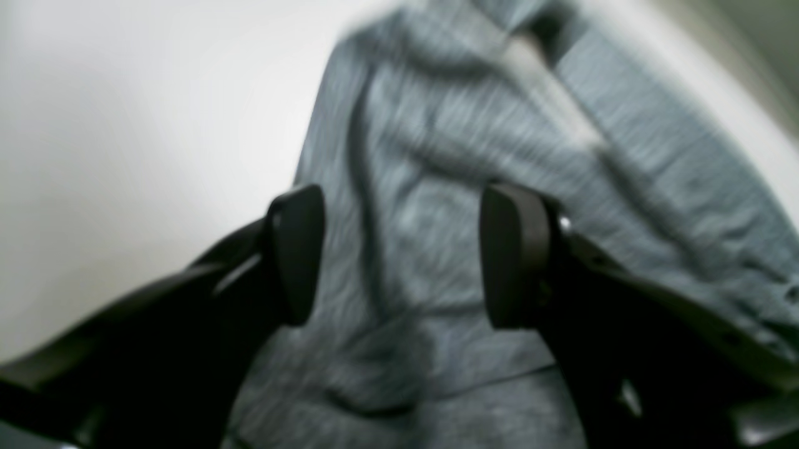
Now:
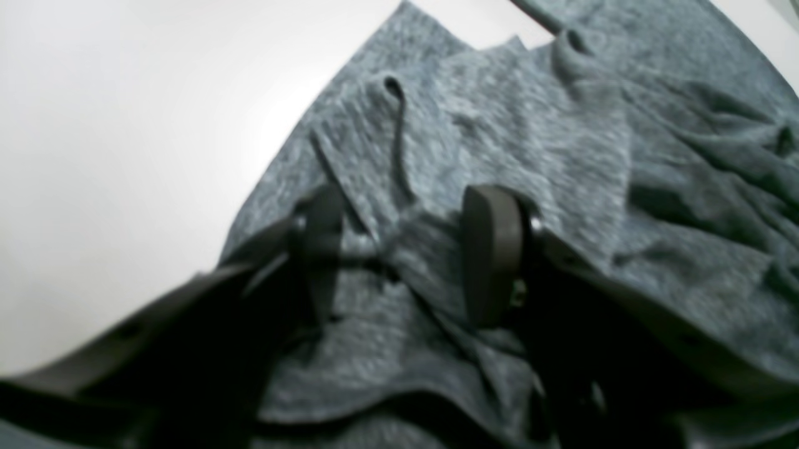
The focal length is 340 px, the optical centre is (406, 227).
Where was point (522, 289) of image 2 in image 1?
on the gripper
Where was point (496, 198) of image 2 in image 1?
on the gripper
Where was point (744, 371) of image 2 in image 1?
on the gripper
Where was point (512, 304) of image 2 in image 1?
on the gripper
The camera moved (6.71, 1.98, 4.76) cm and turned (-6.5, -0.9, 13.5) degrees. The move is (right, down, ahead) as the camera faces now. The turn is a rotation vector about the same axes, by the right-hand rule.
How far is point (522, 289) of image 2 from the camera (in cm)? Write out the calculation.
Same point in image 1: it moves with the camera, so can't triangulate
Depth by eye ≈ 8.9 cm
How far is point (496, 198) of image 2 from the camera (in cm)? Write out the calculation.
Same point in image 1: it moves with the camera, so can't triangulate
Depth by eye ≈ 9.4 cm
